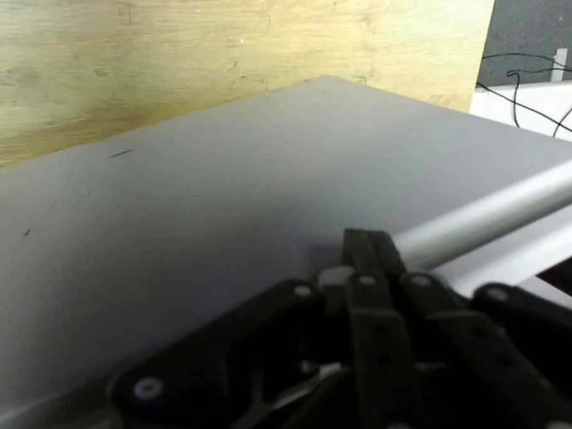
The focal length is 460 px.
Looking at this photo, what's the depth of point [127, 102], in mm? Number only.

447

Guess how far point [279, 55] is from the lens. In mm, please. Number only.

494

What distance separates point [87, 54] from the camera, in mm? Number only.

411

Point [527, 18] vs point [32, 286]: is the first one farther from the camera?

yep

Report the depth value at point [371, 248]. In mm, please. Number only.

151

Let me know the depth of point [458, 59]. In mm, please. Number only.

612

